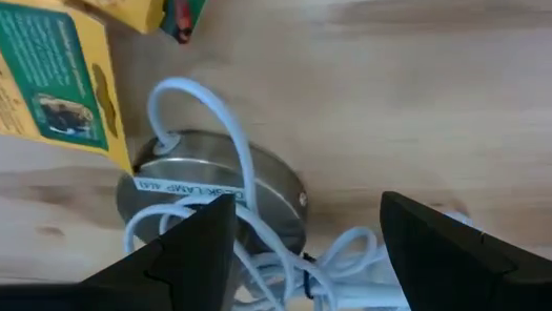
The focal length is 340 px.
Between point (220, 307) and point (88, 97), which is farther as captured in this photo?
point (88, 97)

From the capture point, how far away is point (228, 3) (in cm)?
11.1

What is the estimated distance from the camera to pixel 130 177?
0.161 m

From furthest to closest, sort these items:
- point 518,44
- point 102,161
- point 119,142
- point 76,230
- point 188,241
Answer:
point 76,230 > point 102,161 > point 119,142 > point 518,44 > point 188,241

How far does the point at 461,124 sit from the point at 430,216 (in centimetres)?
6.1

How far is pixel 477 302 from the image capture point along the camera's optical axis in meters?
0.063

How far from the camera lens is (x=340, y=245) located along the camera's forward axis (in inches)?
6.56

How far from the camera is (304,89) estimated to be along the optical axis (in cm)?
13.0

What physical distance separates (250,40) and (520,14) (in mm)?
84

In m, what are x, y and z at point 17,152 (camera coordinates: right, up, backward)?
(-0.142, 0.001, -0.188)

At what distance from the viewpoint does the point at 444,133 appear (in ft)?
0.435

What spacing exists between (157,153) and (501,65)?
137mm

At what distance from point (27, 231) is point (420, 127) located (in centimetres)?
27.8

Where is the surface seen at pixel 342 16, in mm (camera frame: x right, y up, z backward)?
(21, 44, -108)

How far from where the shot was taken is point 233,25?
0.382 feet

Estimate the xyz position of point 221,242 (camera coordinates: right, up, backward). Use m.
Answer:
(-0.014, -0.022, -0.089)

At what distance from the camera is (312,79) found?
0.126 m

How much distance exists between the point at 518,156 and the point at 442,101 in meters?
0.043

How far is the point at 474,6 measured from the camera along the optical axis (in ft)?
0.327

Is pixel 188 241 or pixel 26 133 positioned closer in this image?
pixel 188 241

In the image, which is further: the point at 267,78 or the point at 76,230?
the point at 76,230

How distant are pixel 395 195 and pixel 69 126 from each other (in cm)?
13.7

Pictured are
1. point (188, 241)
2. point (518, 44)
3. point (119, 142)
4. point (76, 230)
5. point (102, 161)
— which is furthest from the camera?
point (76, 230)
